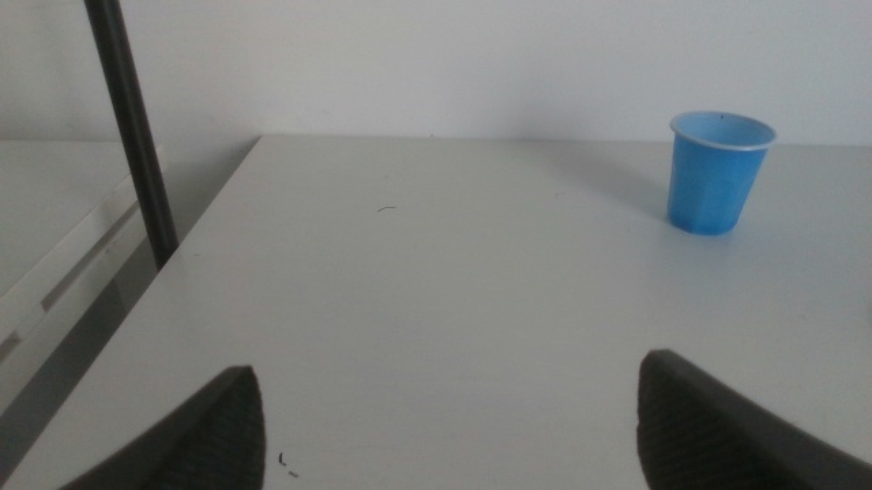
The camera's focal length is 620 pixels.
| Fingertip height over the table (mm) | 146 |
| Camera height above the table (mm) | 232 |
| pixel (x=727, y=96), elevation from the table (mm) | 50 |
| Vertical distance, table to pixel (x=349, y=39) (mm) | 99 |
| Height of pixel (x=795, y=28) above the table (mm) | 116 |
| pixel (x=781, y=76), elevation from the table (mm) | 72 |
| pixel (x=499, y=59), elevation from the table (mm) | 83 |
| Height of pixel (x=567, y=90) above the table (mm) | 54 |
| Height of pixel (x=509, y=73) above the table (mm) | 70 |
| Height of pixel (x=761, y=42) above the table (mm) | 103 |
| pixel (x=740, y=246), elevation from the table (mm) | 0 |
